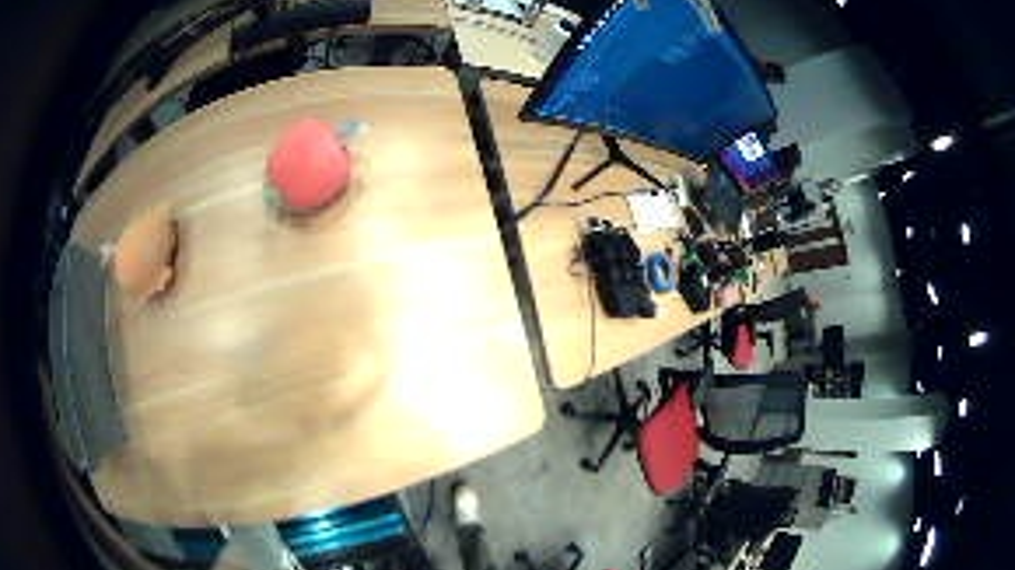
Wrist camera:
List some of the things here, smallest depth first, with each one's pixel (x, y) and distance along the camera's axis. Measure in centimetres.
1. red round object: [309, 166], 24.4 cm
2. black electronic device: [610, 253], 52.6 cm
3. blue tape roll: [659, 271], 67.2 cm
4. black electronic device: [694, 291], 68.5 cm
5. red office chair: [670, 435], 93.7 cm
6. red office chair: [736, 337], 142.7 cm

